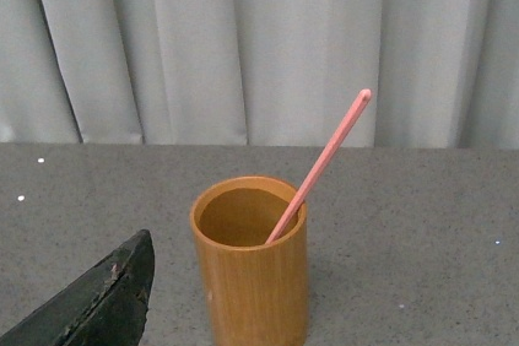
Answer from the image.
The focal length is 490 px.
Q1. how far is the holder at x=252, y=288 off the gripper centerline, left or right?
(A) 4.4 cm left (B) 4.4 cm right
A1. (A)

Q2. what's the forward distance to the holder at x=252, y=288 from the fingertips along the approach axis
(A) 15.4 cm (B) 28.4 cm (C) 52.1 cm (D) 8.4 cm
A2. (A)

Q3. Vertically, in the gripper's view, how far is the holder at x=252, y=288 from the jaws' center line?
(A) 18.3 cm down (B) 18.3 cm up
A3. (A)

